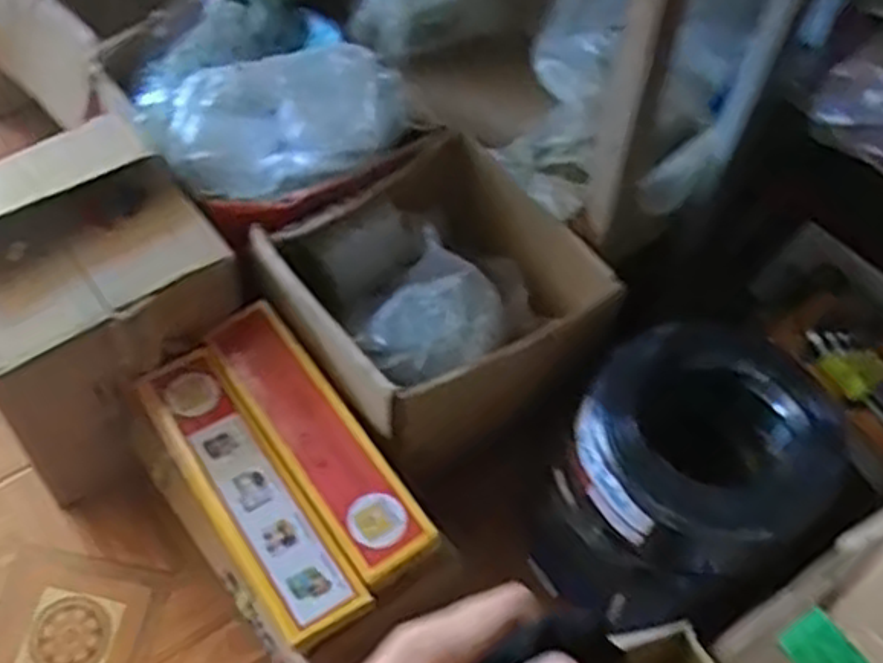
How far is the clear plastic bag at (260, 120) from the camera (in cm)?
92.9
